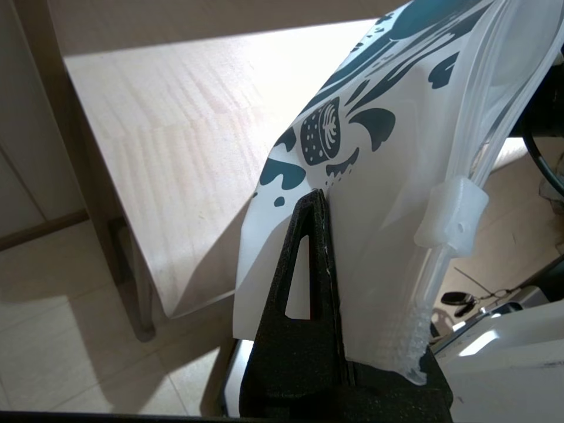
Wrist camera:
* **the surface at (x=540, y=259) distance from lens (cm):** 150
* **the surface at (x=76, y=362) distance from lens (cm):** 89
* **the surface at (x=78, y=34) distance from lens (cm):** 30
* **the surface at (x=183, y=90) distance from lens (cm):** 32
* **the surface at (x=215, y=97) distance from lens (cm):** 32
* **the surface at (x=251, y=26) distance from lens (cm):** 37
